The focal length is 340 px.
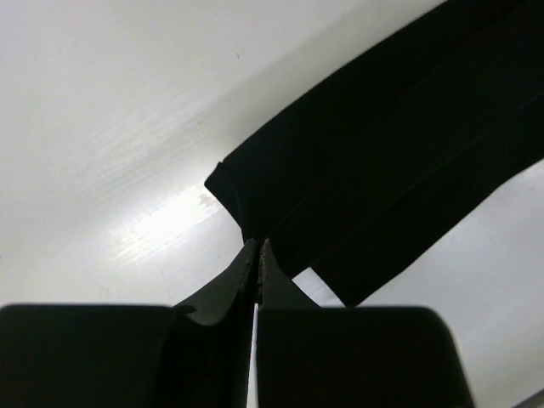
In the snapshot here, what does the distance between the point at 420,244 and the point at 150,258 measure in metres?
0.25

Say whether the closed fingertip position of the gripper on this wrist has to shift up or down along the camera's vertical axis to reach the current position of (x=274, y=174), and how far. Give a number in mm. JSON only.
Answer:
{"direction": "up", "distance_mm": 43}

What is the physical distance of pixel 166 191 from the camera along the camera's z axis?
0.959 feet

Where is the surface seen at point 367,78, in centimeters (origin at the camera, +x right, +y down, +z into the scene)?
(8.1, -10.9, 28.1)

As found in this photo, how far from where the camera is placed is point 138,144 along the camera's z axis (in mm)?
285

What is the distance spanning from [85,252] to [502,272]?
39.3 centimetres

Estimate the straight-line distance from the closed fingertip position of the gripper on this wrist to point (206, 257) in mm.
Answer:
165

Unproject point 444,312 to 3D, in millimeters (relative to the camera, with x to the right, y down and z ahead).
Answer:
(170, 103, 325)

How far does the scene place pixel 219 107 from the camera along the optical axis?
0.28m

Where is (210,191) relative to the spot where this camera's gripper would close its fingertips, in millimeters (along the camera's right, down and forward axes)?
(-47, -30, 139)

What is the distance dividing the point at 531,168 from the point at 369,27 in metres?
0.20

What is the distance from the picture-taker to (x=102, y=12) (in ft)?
0.88

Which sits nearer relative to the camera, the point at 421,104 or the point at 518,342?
the point at 421,104

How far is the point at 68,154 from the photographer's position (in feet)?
0.93

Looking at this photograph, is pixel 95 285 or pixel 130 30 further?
pixel 95 285

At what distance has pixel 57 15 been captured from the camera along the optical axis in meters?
0.27

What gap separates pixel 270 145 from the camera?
0.28 meters

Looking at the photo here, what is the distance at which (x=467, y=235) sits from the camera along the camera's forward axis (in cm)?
31.5

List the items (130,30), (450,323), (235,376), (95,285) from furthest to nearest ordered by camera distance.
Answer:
(450,323) > (95,285) > (130,30) > (235,376)

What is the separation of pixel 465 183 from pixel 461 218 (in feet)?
0.11

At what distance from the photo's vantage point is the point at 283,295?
8.6cm

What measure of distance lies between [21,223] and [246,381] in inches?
12.24

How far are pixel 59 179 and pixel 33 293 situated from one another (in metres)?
0.11

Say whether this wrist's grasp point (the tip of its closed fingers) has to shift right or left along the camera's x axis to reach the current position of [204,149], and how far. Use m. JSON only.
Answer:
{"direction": "left", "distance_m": 0.052}

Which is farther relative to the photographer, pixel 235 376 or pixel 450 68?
pixel 450 68

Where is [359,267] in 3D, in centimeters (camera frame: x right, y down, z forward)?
(8.0, 5.5, 30.5)

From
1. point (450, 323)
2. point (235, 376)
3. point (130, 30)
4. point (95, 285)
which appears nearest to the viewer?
point (235, 376)
